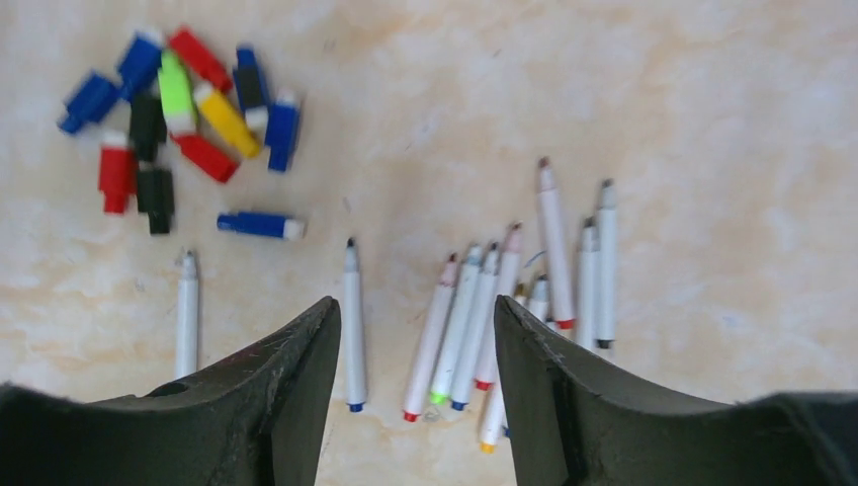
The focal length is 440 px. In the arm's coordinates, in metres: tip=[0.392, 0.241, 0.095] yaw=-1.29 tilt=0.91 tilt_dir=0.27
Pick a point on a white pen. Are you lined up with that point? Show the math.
White pen: at (468, 275)
Spot straight below the gripper: (417, 292)
Error right in the picture ~ 0.026 m
Error up in the picture ~ 0.008 m
Picture right, in the arm's axes = (cos(yaw), sin(yaw)) = (cos(-1.29), sin(-1.29)) = (0.277, -0.961)
Picture up, in the arm's axes = (-sin(yaw), cos(yaw)) = (0.961, 0.277)
Move = error right * picture right + error up * picture up = 0.026 * (0.277, -0.961) + 0.008 * (0.961, 0.277) = (0.015, -0.023) m
Target = tip + move = (0.392, 0.241) + (0.015, -0.023) = (0.407, 0.218) m
Distance to move = sqrt(0.015**2 + (-0.023)**2) = 0.027 m
Lined up (within 0.02 m)? 0.027 >= 0.02, so no
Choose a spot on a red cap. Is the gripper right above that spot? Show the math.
Red cap: at (203, 154)
Spot straight below the gripper: (417, 292)
Error right in the picture ~ -0.105 m
Error up in the picture ~ 0.068 m
Picture right, in the arm's axes = (cos(yaw), sin(yaw)) = (cos(-1.29), sin(-1.29)) = (0.277, -0.961)
Picture up, in the arm's axes = (-sin(yaw), cos(yaw)) = (0.961, 0.277)
Move = error right * picture right + error up * picture up = -0.105 * (0.277, -0.961) + 0.068 * (0.961, 0.277) = (0.036, 0.120) m
Target = tip + move = (0.392, 0.241) + (0.036, 0.120) = (0.428, 0.361) m
Distance to move = sqrt(0.036**2 + 0.120**2) = 0.125 m
Lined up (within 0.02 m)? 0.125 >= 0.02, so no
